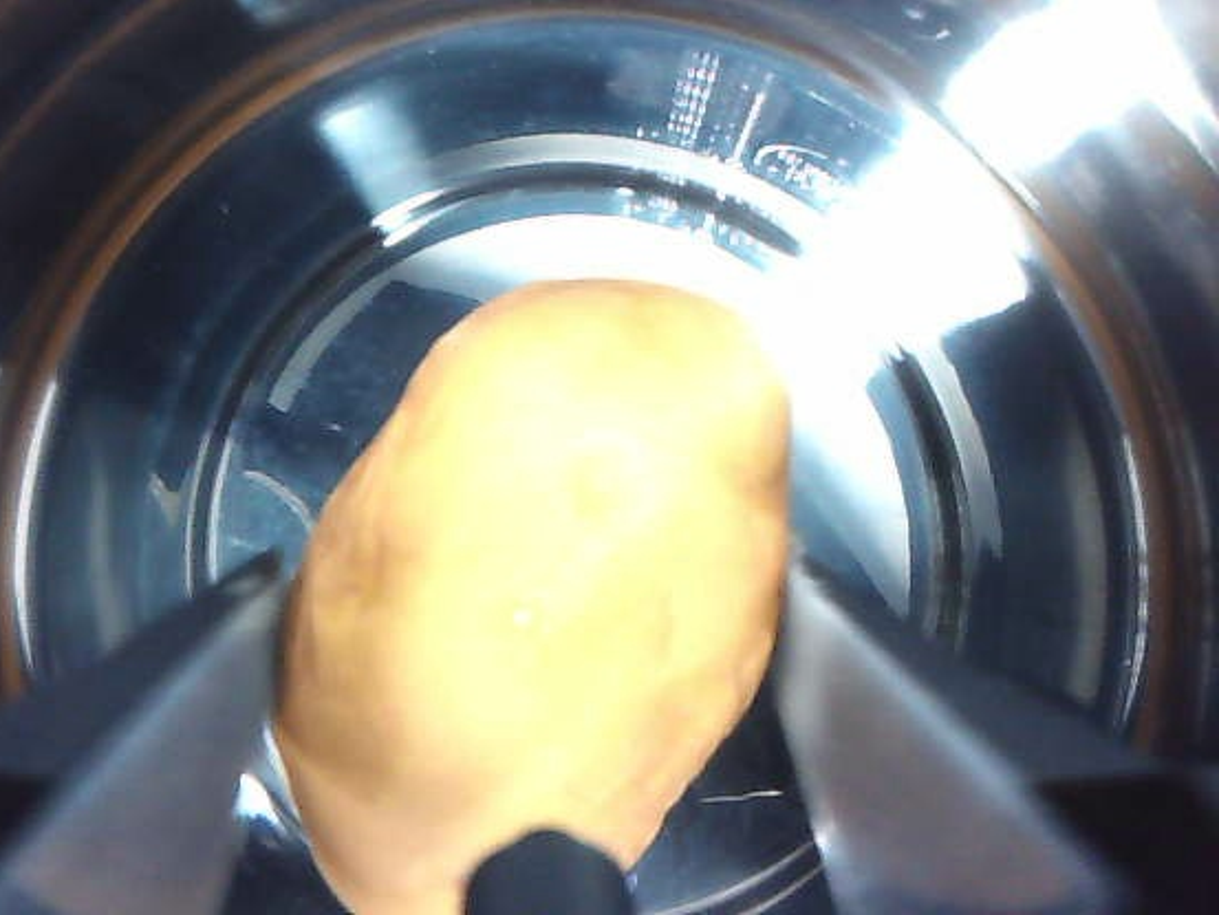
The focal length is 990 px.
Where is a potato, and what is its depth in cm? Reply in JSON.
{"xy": [530, 622], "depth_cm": 10.4}
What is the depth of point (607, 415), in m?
0.108
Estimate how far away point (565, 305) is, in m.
0.117
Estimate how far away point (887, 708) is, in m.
0.106
